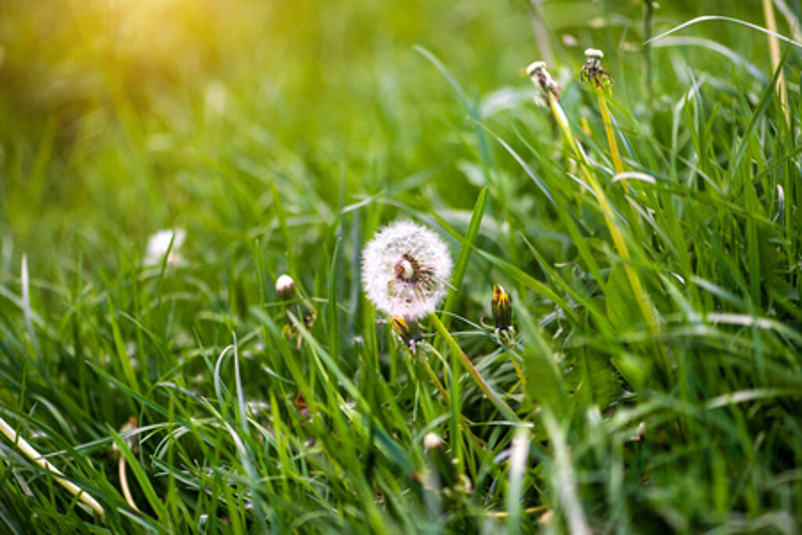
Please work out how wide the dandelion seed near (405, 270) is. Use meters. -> around 0.039 m
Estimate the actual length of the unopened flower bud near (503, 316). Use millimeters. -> around 26 mm
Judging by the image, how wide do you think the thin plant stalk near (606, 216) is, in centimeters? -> around 0.4 cm
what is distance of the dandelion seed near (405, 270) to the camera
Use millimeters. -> around 405 mm
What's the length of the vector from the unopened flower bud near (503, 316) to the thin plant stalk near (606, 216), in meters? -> around 0.061 m
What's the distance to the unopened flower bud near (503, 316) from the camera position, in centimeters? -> around 41.2 cm
